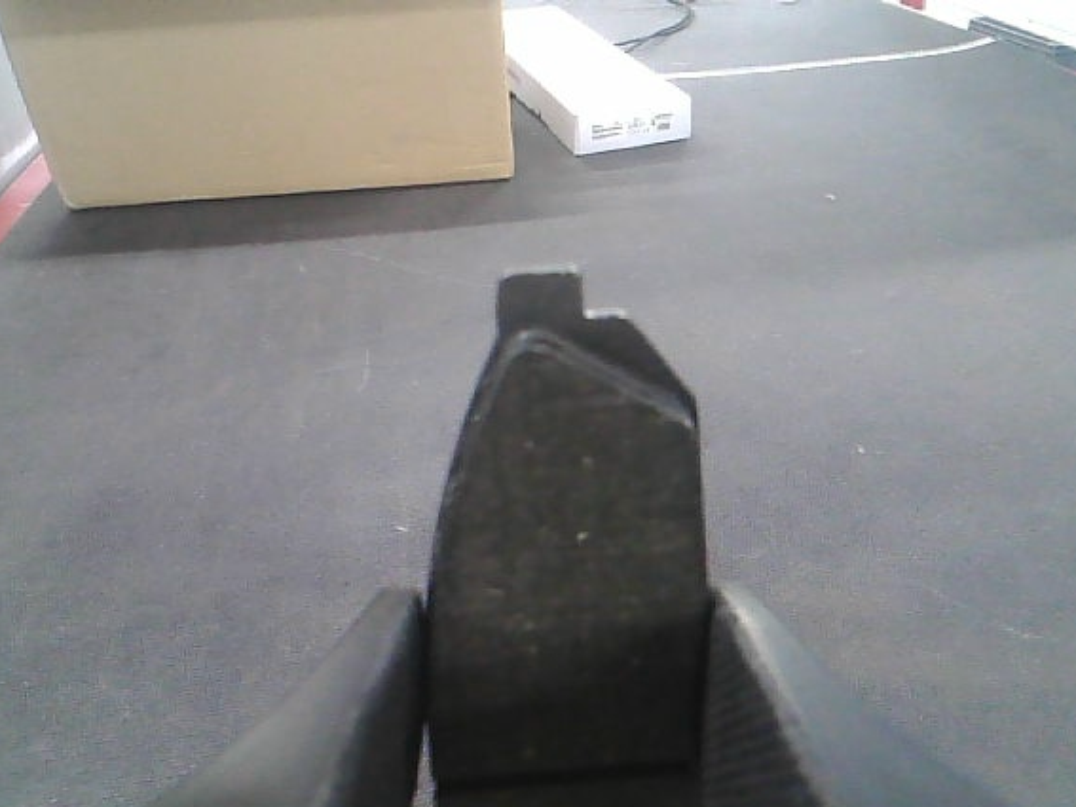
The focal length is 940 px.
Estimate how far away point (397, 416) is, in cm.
61.7
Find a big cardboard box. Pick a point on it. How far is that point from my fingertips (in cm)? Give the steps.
Where the fingertips would meet: pixel (568, 649), depth ≈ 12.0 cm
Big cardboard box: pixel (160, 99), depth ≈ 89.4 cm
Forward = object depth - fingertip depth = 89.4 - 12.0 = 77.4 cm
Right of the fingertips ≈ -38.3 cm
Down from the fingertips ≈ -32.8 cm
Total distance = sqrt(forward^2 + right^2 + down^2) = sqrt(77.4^2 + (-38.3)^2 + (-32.8)^2) = 92.4 cm
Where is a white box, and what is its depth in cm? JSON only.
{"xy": [598, 99], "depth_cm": 104.8}
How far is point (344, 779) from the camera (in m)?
0.077
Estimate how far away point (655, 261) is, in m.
0.799
